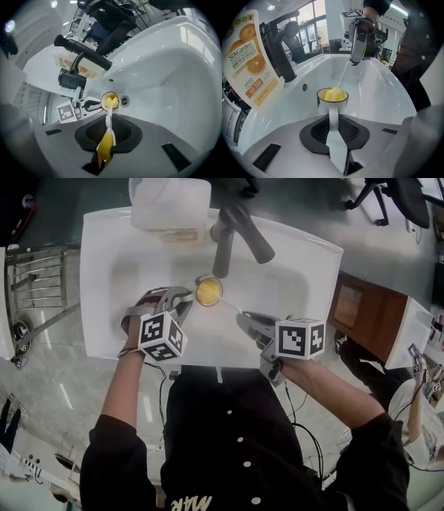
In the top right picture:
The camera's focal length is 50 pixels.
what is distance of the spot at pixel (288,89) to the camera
roughly 11.0 cm
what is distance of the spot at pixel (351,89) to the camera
roughly 25.7 cm
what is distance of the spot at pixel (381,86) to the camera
roughly 12.6 cm
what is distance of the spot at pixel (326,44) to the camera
roughly 257.8 cm
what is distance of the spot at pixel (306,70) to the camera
roughly 18.0 cm
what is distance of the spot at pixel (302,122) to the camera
roughly 14.0 cm
